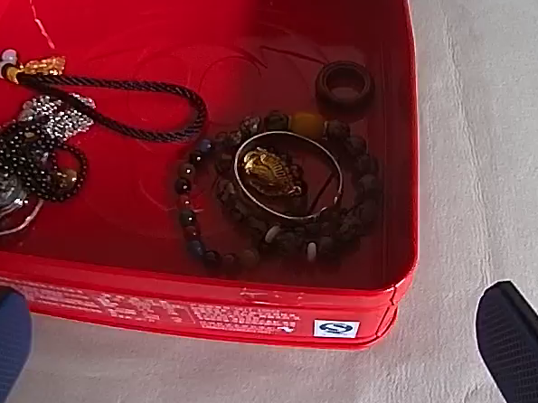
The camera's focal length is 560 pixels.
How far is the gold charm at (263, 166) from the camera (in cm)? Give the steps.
True size ≈ 2.4 cm
Opposite edges: (252, 150), (283, 196)
Apparent size = sqrt((283 - 252)^2 + (196 - 150)^2) = 55 px
Depth = focal length * true size / apparent size = 560 * 2.4 / 55 = 24.4 cm
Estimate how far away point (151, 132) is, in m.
0.269
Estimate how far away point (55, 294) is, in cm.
18.5
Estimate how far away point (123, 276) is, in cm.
15.9
